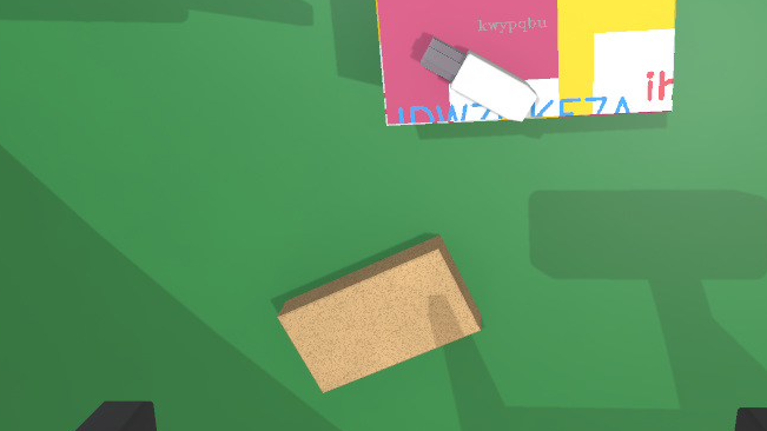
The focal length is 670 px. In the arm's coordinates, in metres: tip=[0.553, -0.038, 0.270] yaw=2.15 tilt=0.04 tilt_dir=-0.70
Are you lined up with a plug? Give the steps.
Plug: pixel (481, 80)
Going straight down, the gripper lands at: (465, 119)
Gap right in the picture ≈ 0.006 m
Gap up in the picture ≈ 0.019 m
Picture right, in the arm's axes = (cos(yaw), sin(yaw)) = (cos(2.15), sin(2.15)) = (-0.547, 0.837)
Picture up, in the arm's axes = (-sin(yaw), cos(yaw)) = (-0.837, -0.547)
Move = gap right × picture right + gap up × picture up = 0.006 × (-0.547, 0.837) + 0.019 × (-0.837, -0.547) = (-0.019, -0.005) m
New position = tip + move = (0.553, -0.038) + (-0.019, -0.005) = (0.534, -0.043) m
Length of the move = √((-0.019)² + (-0.005)²) = 0.01965 m
Lined up (within 0.02 m)? 0.01965 < 0.02, so yes
